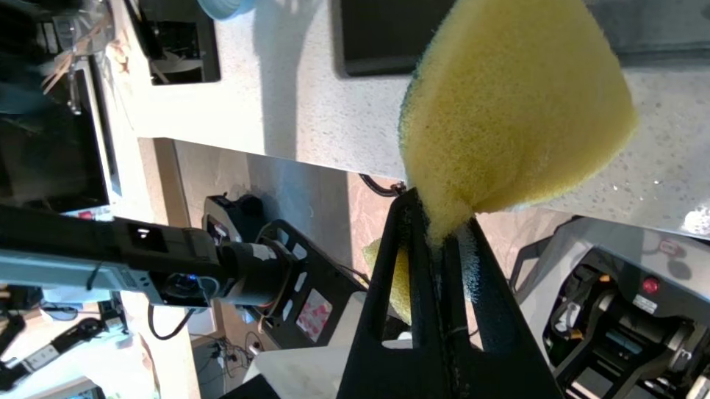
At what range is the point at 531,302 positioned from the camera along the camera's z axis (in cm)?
107.4

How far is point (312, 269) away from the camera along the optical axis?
647mm

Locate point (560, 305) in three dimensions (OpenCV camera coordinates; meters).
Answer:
(0.464, 0.238, 1.031)

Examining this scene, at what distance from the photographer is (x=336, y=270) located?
0.617 m

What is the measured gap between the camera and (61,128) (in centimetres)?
122.1

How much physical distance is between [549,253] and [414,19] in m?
0.683

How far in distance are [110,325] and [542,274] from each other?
1594 mm

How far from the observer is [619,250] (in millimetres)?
907

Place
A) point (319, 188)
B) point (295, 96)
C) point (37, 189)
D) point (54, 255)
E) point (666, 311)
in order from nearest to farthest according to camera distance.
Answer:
point (54, 255) → point (295, 96) → point (666, 311) → point (37, 189) → point (319, 188)

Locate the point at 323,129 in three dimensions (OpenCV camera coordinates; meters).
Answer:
(-0.036, -0.080, 0.556)

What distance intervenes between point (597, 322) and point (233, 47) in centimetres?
87.9

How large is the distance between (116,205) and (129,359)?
526mm

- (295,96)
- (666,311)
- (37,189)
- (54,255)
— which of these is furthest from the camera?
(37,189)

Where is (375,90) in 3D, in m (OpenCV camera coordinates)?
(0.021, -0.106, 0.472)

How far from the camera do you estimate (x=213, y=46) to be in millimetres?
720

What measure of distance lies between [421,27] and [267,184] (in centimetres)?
197.6

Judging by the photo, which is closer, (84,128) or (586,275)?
(586,275)

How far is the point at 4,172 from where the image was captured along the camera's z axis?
1.171 meters

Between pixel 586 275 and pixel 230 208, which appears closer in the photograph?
pixel 586 275

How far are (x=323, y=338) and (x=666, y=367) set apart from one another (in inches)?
29.75

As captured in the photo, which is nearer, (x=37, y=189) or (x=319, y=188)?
(x=37, y=189)

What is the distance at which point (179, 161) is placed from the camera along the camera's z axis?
3413 mm

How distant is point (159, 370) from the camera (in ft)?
4.958
